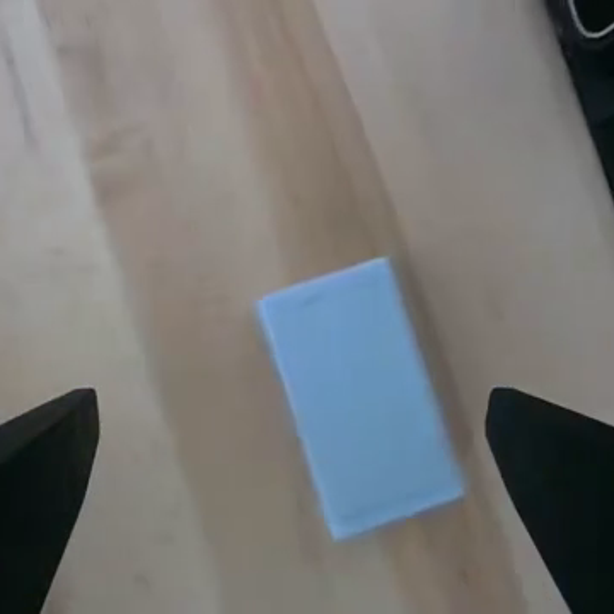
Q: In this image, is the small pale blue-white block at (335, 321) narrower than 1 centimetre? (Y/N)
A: N
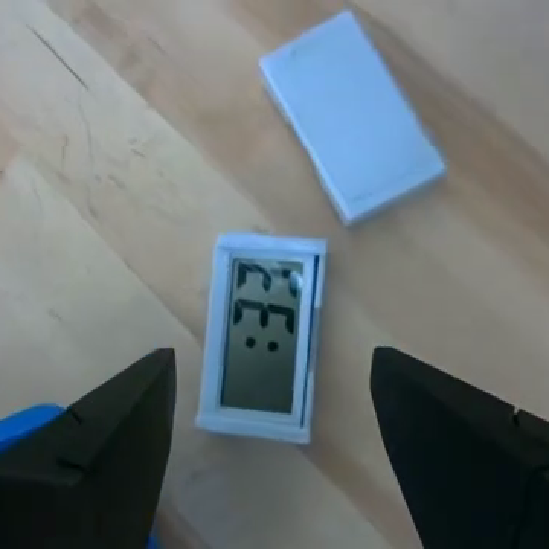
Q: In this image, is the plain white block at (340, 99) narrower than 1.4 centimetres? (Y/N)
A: N
